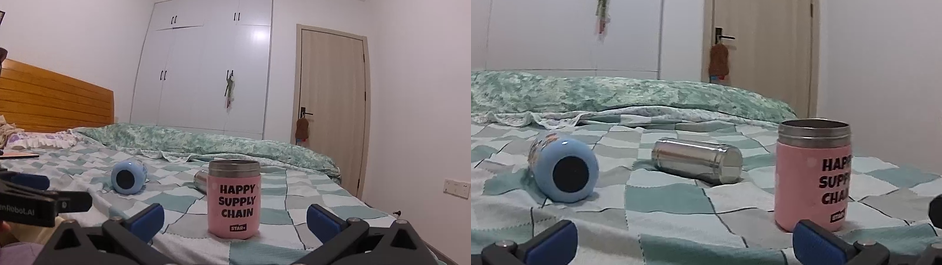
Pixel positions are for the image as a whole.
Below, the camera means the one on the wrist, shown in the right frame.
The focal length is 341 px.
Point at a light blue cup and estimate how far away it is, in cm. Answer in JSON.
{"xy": [564, 165], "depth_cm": 37.5}
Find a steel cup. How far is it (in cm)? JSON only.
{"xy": [697, 155], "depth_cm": 51.8}
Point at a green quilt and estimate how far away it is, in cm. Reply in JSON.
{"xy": [579, 95], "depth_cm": 115.5}
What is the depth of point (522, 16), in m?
2.114
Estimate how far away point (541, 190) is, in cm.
37.5
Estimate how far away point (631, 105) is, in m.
1.122
